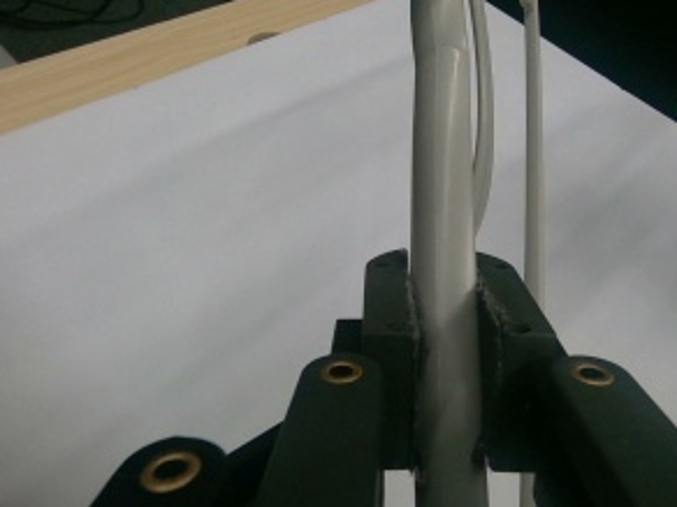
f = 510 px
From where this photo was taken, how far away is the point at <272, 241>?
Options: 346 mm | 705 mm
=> 346 mm
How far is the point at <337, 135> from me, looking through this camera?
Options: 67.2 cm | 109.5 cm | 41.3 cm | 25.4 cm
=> 41.3 cm
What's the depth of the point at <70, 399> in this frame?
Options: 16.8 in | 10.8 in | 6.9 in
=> 10.8 in
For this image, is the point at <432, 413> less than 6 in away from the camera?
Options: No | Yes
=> Yes
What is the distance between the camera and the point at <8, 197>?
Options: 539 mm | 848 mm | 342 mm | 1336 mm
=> 342 mm
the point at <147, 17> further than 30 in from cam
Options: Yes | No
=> Yes
